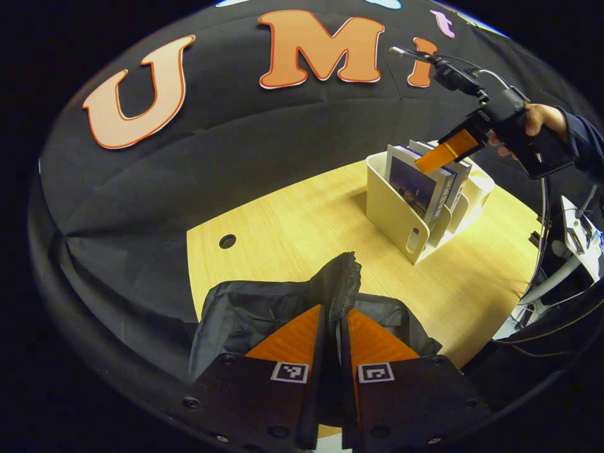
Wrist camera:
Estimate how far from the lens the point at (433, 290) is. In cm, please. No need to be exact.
Approximately 35 centimetres.

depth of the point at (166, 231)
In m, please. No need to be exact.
I'd say 0.58 metres.

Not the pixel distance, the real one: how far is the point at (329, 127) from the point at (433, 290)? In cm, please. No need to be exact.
Straight line: 58 centimetres.

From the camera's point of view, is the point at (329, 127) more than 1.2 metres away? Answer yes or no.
No

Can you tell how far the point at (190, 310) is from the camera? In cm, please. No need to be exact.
87 centimetres, roughly.

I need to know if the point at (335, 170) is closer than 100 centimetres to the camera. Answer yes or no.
Yes

